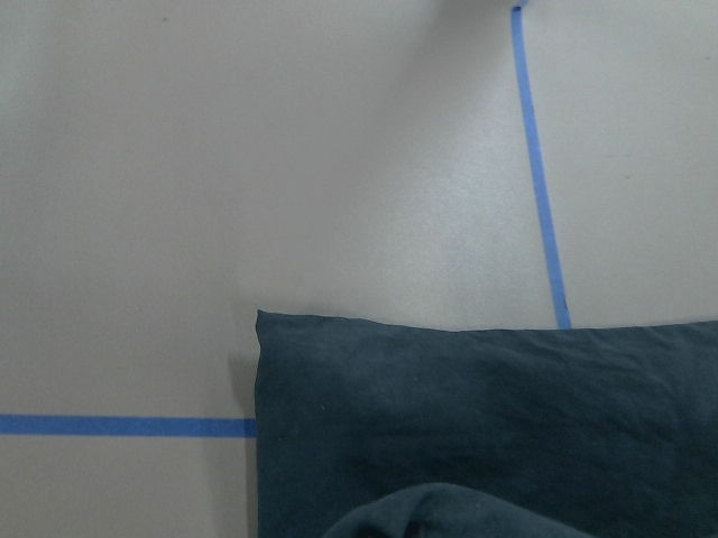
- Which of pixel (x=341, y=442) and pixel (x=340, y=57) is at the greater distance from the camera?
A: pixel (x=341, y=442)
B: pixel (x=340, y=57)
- B
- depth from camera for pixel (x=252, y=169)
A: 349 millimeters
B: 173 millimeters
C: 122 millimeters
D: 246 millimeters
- A
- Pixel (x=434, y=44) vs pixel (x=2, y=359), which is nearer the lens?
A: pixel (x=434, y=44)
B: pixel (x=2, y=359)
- B
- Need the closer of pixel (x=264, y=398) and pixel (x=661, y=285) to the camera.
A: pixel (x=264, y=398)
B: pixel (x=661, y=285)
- A
